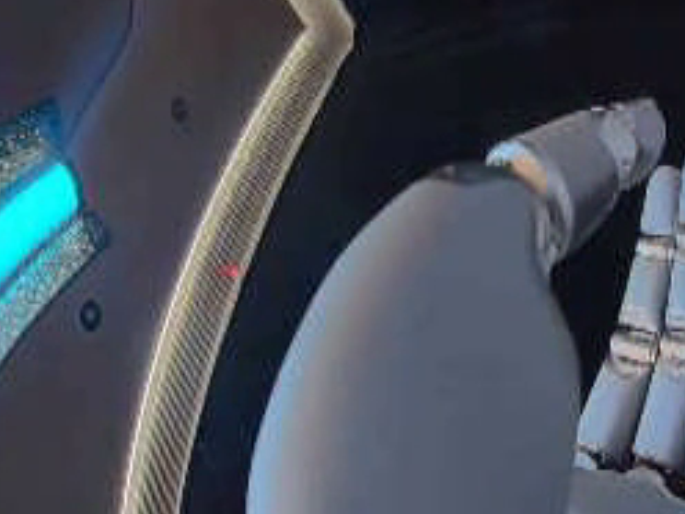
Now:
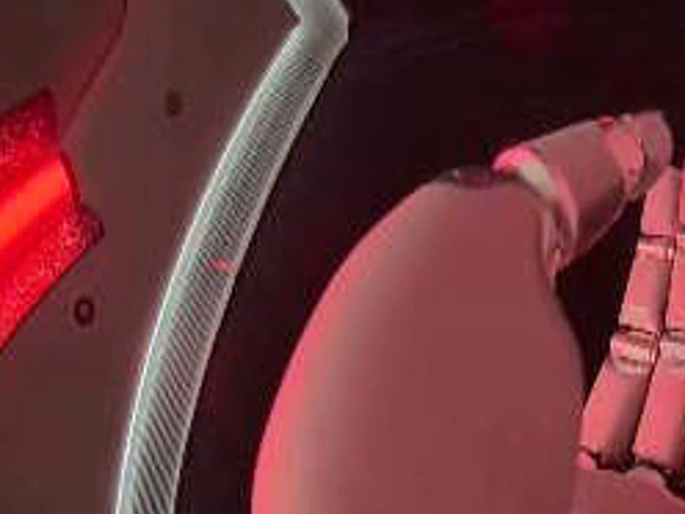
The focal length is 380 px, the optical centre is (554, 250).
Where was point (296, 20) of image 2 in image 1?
[303, 27]
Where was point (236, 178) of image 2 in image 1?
[242, 182]
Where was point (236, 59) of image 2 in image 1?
[242, 64]
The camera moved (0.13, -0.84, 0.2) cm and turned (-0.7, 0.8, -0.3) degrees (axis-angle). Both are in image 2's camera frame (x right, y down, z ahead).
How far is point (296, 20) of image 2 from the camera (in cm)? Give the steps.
Match in image 1: (303, 27)
Lens distortion: too large to triangulate
Depth ≈ 122.3 cm
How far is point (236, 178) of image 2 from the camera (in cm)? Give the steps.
Match in image 1: (242, 182)
Lens distortion: too large to triangulate
Depth ≈ 98.6 cm
